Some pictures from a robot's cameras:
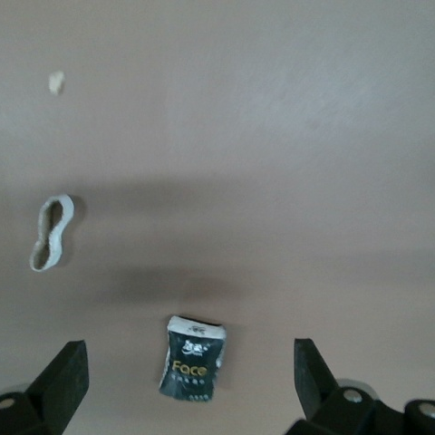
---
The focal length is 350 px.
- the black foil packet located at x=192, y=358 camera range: 323 mm
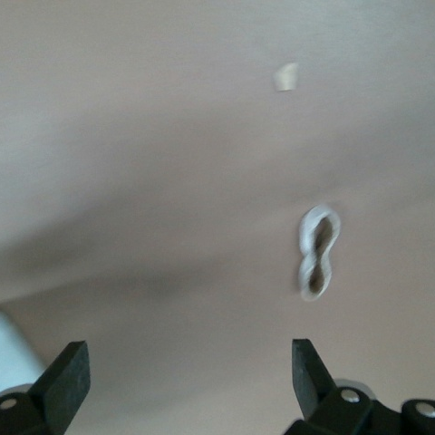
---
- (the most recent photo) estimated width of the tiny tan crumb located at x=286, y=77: 16 mm
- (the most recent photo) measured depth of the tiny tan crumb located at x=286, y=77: 233 mm
